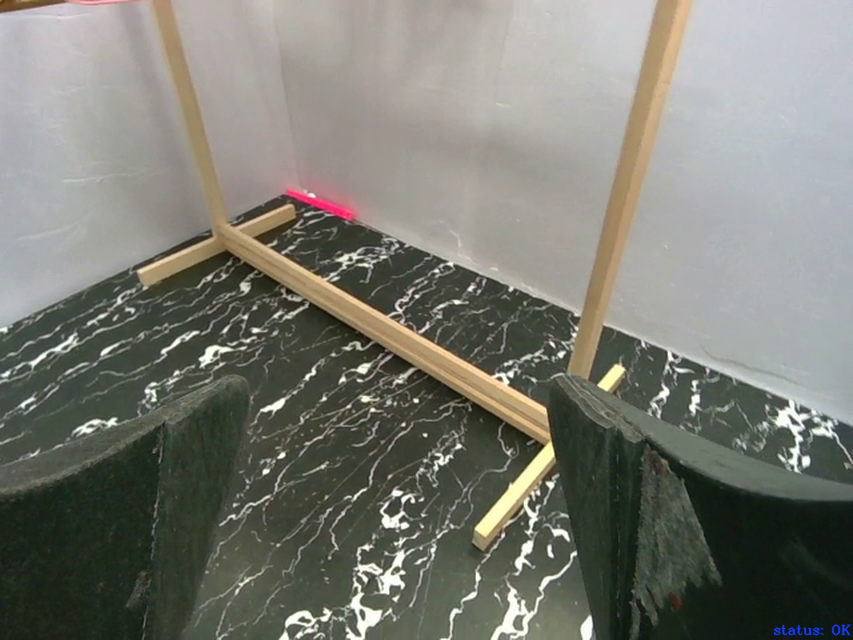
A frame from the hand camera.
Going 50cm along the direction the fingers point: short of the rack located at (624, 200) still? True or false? False.
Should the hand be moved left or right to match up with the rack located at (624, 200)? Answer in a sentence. That's right.
